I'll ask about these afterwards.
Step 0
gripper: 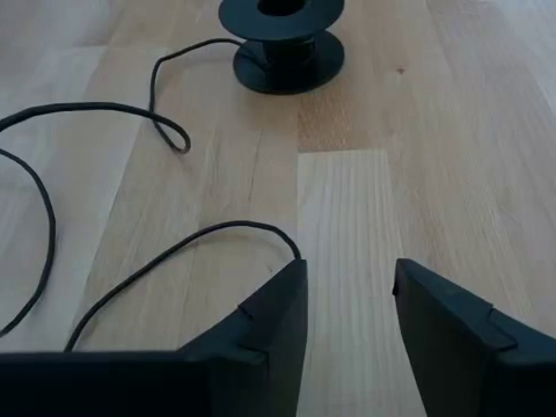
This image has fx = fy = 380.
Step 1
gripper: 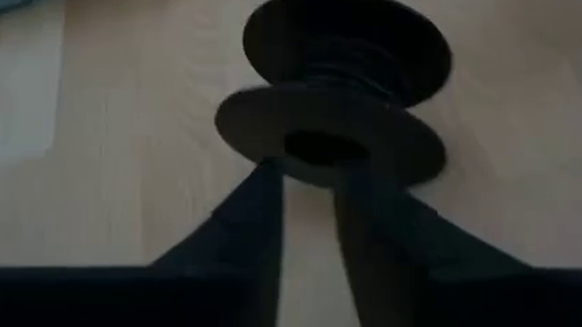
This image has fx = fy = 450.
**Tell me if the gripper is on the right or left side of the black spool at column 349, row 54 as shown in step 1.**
left

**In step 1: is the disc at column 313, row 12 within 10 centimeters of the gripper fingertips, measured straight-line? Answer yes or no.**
Yes.

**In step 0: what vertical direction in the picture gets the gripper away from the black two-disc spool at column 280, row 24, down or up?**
down

